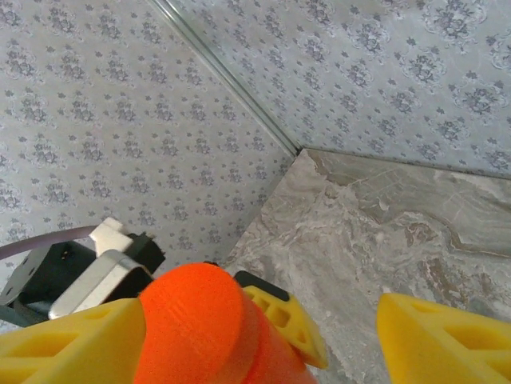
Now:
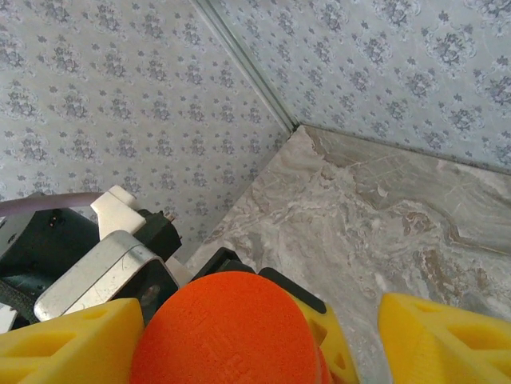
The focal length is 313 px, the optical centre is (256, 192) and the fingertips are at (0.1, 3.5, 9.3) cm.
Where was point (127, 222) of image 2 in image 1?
[118, 243]
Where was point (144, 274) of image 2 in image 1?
[132, 280]
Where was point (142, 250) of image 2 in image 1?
[128, 261]
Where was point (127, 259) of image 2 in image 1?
[116, 269]
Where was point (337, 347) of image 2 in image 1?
[298, 326]
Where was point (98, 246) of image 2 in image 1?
[94, 262]
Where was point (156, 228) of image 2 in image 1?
[141, 245]
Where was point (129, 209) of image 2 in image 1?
[120, 234]
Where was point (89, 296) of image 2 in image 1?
[89, 299]
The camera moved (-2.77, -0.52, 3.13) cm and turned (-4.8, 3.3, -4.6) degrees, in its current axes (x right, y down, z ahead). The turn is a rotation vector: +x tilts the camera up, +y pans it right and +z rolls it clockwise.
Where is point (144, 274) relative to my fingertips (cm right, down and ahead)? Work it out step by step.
In image 1: (132, 280)
Lens distortion: small, but the shift is too small to rely on once the turn is undone
Estimated depth ≈ 11.6 cm
Right of the camera = (x - centre x) * depth / focal length = (144 - 256) * 11.6 / 313 = -4.2 cm
Down from the camera = (y - centre y) * depth / focal length = (274 - 192) * 11.6 / 313 = 3.0 cm
Offset = (right, down, depth) - fingertips = (-4.2, 3.0, 11.6) - (0.1, 3.5, 9.3) = (-4.3, -0.5, 2.3) cm
Between the fingers? no
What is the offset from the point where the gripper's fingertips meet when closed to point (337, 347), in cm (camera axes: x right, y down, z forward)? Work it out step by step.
In image 1: (298, 326)
Lens distortion: small
With the camera's turn undone = (298, 326) rotated by (4.8, -3.3, 4.6) degrees = (269, 298)
Parallax in x = 269 - 337 = -68 px
Pixels from centre = 269 - 256 = 13 px
Depth = (focal length * move right - pixels from centre * move ahead) / parallax = (313 * (-2.77) - 13 * 3.13) / (-68) = (-867.01 - 40.69) / (-68) = -907.7 / (-68) = 13.3 cm
Right of the camera = (x - centre x) * depth / focal length = (337 - 256) * 13.3 / 313 = 3.4 cm
Down from the camera = (y - centre y) * depth / focal length = (347 - 192) * 13.3 / 313 = 6.6 cm
Offset = (right, down, depth) - fingertips = (3.4, 6.6, 13.3) - (0.1, 3.5, 9.3) = (3.3, 3.1, 4.0) cm
Between the fingers? no
